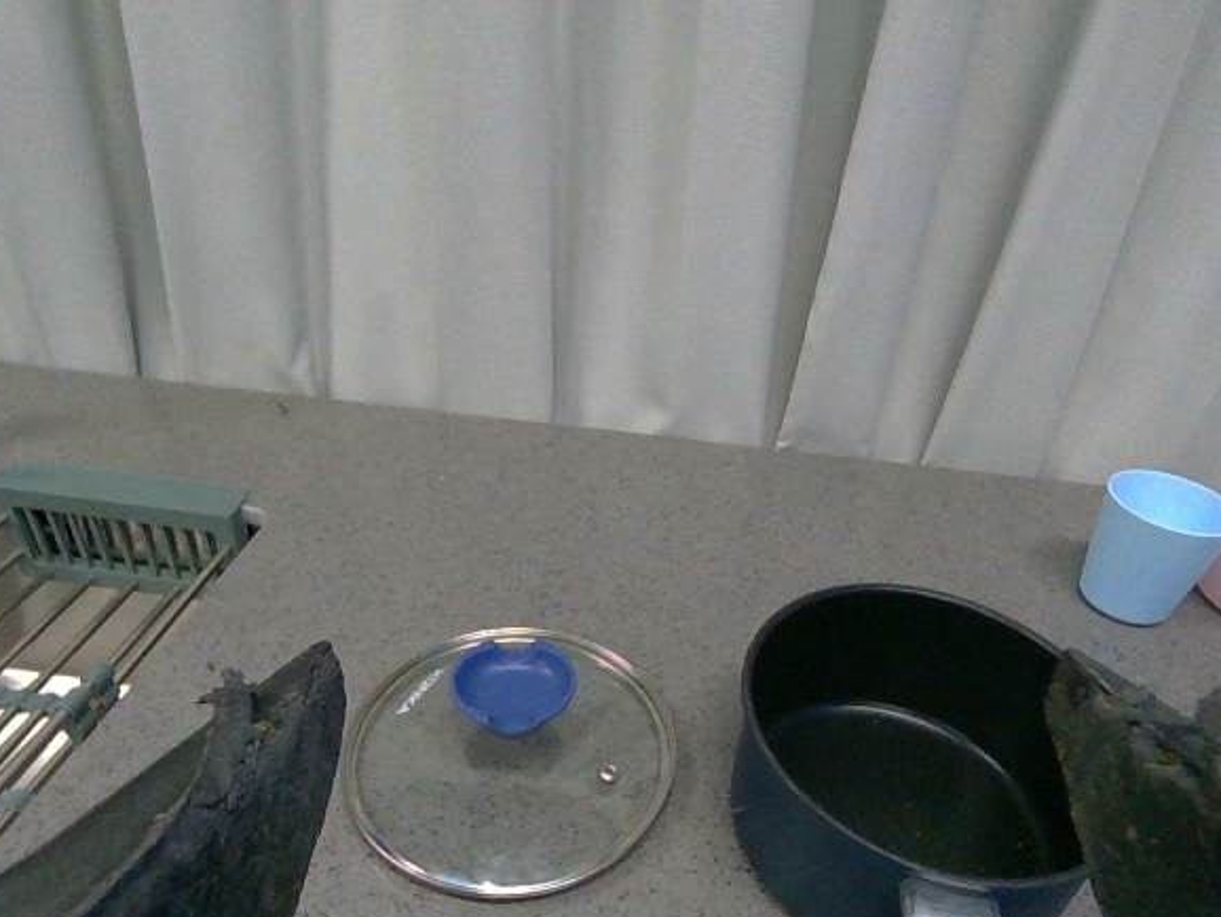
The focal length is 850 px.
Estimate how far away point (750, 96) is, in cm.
57.8
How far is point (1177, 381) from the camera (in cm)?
65.5
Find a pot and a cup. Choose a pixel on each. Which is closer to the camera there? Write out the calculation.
Pot: pixel (900, 797), depth ≈ 42.4 cm
Cup: pixel (1165, 527), depth ≈ 51.2 cm
Comparison: 42.4 < 51.2
Answer: pot
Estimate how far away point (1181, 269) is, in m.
0.613
